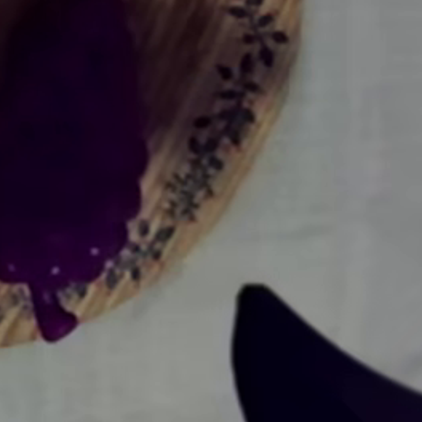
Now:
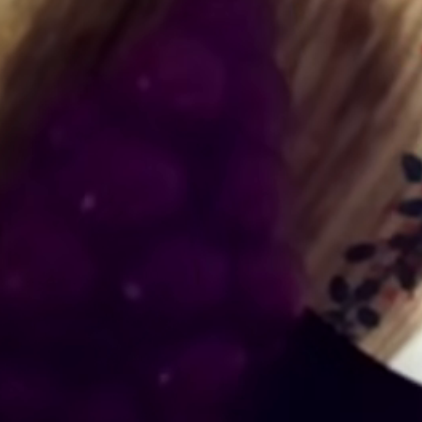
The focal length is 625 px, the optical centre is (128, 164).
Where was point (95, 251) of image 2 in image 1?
[65, 91]
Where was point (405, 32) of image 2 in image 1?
[209, 1]
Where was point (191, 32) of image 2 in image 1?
[100, 1]
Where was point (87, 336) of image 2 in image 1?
[64, 129]
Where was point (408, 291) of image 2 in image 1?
[235, 146]
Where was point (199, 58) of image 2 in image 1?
[104, 11]
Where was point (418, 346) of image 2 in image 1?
[256, 193]
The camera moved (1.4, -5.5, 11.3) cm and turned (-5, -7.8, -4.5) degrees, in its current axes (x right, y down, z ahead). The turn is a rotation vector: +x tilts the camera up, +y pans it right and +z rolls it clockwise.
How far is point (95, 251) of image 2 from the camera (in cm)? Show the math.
Same point in image 1: (65, 91)
Lens distortion: small
Without the rotation = (65, 91) rotated by (5, 7.8, 4.5) degrees = (158, 34)
Parallax in y = 34 - 251 = -217 px
Pixels from centre = 34 - 164 = -130 px
Depth = (focal length * move down - pixels from centre * move ahead) / parallax = (625 * (-5.5) - (-130) * 11.3) / (-217) = (-3437.5 - (-1469)) / (-217) = -1968.5 / (-217) = 9.1 cm
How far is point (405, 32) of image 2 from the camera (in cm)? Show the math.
Same point in image 1: (209, 1)
Lens distortion: too large to triangulate
Depth by eye ~ 11.4 cm
